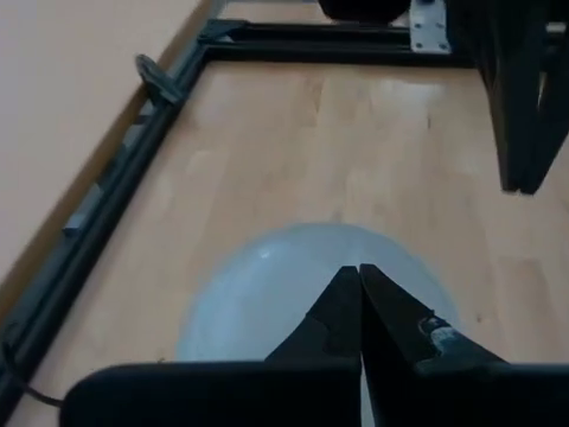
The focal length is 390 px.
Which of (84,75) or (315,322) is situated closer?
(315,322)

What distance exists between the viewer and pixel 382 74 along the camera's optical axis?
49.1 centimetres

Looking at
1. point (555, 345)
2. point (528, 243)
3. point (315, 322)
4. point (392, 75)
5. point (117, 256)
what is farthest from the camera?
point (392, 75)

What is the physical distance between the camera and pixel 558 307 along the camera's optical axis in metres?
0.28

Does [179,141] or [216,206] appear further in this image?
[179,141]

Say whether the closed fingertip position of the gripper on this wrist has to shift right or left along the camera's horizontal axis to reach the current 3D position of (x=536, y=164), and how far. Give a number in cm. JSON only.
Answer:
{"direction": "right", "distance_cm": 5.7}

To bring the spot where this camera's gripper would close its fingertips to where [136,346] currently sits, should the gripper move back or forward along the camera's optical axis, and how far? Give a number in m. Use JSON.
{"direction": "forward", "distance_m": 0.195}

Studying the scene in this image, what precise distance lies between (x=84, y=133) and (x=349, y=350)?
1.593ft

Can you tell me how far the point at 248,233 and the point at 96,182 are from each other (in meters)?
0.19

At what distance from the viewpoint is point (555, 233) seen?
0.32 meters

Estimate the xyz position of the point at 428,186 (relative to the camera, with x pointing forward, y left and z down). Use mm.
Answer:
(366, -143, -26)

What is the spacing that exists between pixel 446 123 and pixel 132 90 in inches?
15.43

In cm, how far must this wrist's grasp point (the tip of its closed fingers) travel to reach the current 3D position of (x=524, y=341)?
23.5

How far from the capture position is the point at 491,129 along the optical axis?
1.337ft

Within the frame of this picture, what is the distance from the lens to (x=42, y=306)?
317 mm

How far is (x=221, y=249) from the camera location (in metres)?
0.35

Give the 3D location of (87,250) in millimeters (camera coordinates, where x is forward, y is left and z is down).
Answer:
(349, 169, 33)

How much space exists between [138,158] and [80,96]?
0.17 m

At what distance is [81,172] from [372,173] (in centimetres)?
30.8

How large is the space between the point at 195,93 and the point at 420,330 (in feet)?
1.60

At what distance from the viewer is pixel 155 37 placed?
59.8cm

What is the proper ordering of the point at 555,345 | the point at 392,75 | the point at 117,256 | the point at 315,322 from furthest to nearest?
the point at 392,75, the point at 117,256, the point at 555,345, the point at 315,322

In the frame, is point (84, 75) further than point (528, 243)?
Yes

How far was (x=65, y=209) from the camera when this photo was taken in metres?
0.41

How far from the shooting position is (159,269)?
0.34 m

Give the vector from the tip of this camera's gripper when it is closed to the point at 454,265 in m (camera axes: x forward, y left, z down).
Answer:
(0.203, -0.122, 0.024)

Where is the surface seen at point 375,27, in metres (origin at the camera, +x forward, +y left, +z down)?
(0.525, -0.127, -0.259)
